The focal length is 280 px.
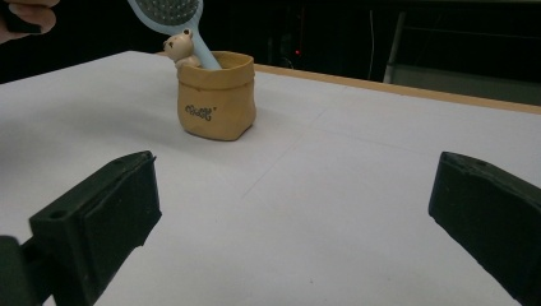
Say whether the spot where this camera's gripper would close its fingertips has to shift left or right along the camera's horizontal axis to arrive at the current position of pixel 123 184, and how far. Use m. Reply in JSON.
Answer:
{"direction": "left", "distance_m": 0.046}

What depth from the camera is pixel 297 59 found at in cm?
196.0

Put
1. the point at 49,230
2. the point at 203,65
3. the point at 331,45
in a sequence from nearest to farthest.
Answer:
the point at 49,230
the point at 203,65
the point at 331,45

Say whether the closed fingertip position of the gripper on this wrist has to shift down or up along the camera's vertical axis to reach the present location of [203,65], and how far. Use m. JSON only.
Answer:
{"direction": "up", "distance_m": 0.094}

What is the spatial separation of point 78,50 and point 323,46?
1.28 metres

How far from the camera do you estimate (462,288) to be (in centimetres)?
15.1

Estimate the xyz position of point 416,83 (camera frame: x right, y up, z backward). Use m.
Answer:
(0.819, 0.388, -1.542)

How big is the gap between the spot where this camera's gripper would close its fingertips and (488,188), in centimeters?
6.3

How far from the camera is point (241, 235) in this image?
187 mm

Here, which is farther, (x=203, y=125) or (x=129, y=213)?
(x=203, y=125)

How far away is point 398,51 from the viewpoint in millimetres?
1520

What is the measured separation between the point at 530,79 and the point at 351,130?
1.53 meters

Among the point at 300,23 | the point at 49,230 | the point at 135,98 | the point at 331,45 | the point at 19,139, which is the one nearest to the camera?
the point at 49,230

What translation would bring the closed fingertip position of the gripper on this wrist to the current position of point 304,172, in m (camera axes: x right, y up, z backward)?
(0.021, -0.011, -0.131)

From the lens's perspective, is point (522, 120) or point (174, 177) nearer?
point (174, 177)

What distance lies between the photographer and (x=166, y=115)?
0.35 meters

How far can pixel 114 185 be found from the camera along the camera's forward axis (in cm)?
6.8

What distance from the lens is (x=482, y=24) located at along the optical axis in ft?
4.30

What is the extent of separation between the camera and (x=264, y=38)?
1580mm

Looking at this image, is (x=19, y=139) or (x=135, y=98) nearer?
(x=19, y=139)

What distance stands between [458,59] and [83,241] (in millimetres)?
1753

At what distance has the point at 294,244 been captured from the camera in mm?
180

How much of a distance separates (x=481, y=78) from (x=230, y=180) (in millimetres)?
1628

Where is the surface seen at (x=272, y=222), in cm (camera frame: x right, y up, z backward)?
(0.2, -4.9, -19.6)

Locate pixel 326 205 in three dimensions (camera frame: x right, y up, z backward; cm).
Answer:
(4.2, -4.0, -20.8)

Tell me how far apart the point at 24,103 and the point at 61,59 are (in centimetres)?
91.2

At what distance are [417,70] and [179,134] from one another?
1.57 metres
